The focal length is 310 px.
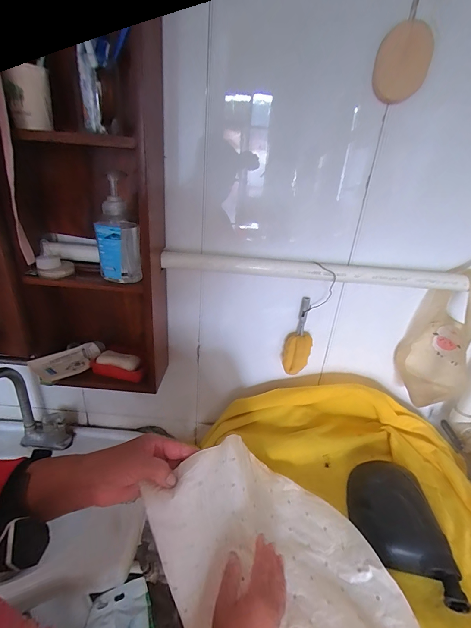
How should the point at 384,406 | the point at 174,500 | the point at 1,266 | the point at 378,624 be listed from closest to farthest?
the point at 174,500
the point at 378,624
the point at 1,266
the point at 384,406

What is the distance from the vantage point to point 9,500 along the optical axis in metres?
0.326

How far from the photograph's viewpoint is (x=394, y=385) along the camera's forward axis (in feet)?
2.490

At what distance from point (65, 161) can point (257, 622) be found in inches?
27.41

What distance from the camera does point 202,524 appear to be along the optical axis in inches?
14.84

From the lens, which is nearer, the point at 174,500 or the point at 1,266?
the point at 174,500

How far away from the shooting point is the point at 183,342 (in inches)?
29.11

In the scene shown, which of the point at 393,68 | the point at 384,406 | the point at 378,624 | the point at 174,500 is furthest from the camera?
the point at 384,406

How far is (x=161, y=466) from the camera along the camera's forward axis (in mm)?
355

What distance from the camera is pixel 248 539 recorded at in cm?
48.6

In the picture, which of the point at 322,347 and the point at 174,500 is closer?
the point at 174,500

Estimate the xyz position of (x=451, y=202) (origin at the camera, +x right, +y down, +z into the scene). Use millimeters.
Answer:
(423, -218, 603)

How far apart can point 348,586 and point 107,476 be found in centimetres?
38.9

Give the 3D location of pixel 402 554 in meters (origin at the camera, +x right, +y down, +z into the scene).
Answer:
(0.256, 0.368, 0.471)

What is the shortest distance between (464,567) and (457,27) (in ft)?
2.661

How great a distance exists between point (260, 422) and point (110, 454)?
0.400 meters

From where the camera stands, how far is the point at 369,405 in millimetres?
693

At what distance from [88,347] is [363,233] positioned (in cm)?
63.7

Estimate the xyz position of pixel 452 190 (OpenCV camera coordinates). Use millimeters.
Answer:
(419, -238, 594)

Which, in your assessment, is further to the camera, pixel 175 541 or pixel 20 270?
pixel 20 270

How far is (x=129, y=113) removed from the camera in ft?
1.559

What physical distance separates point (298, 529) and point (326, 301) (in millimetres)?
422

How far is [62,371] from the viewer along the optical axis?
24.78 inches
